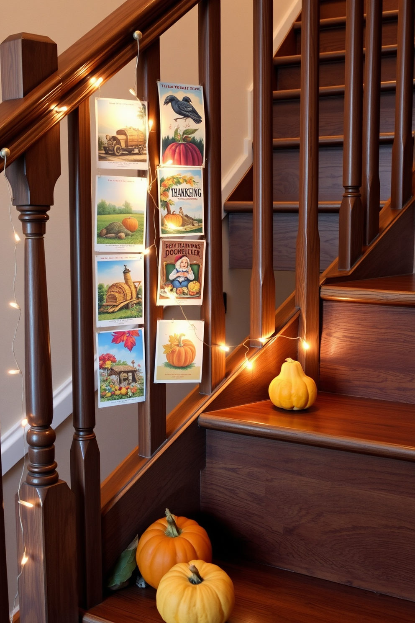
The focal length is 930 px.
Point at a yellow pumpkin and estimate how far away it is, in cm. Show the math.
Pixel: (292, 387)
Endpoints: (285, 359), (299, 408)
Span in pixels = sqrt((299 - 285)**2 + (408 - 359)**2) = 51 px
Actual span ~ 9.9 cm
Depth = focal length * actual span / span in pixels = 930 * 9.9 / 51 = 180.5 cm
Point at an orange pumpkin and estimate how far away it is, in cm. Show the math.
Pixel: (170, 546)
Endpoints: (137, 564), (203, 528)
Span in pixels = sqrt((203 - 137)**2 + (564 - 528)**2) = 75 px
Actual span ~ 13.0 cm
Depth = focal length * actual span / span in pixels = 930 * 13.0 / 75 = 161.2 cm
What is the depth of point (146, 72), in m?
1.647
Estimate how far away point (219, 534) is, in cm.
176.3
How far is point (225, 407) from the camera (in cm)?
181.7
